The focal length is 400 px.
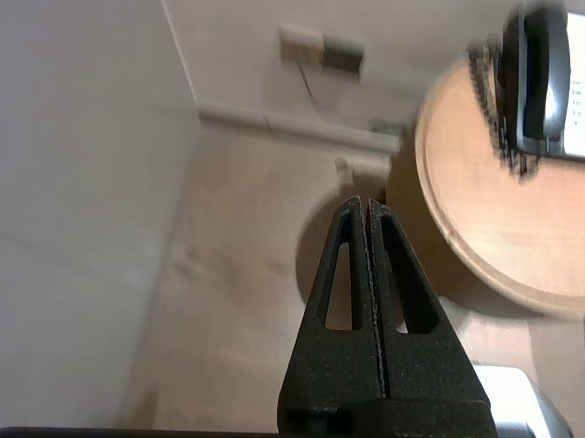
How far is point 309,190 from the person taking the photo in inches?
43.44

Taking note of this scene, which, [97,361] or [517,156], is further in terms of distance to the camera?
[97,361]

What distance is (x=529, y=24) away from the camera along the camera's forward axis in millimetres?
493

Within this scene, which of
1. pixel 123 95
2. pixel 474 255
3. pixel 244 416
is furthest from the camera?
pixel 244 416

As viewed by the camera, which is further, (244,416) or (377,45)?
(244,416)

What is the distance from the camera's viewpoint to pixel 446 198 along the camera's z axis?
0.486 metres

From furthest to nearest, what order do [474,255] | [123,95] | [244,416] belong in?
[244,416]
[123,95]
[474,255]

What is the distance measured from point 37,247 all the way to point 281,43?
22.04 inches

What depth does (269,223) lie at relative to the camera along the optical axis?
3.503 ft

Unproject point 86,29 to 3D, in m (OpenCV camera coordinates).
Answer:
(-0.272, -0.252, 0.555)

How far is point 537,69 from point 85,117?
0.616 m

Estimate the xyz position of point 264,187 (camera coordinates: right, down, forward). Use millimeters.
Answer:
(-75, -88, 1103)

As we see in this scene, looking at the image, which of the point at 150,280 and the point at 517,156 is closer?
the point at 517,156

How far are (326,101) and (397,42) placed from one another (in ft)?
0.850

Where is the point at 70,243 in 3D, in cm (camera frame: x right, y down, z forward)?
(-32.2, 3.5, 60.8)

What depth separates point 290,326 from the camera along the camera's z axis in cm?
98.7

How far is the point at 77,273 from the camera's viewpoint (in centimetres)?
64.2

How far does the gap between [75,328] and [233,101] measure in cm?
64.1

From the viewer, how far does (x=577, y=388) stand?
949 millimetres

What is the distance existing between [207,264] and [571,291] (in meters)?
0.799

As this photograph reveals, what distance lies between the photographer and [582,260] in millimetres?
470

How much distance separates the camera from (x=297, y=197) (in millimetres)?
1095

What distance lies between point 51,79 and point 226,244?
60.4 centimetres
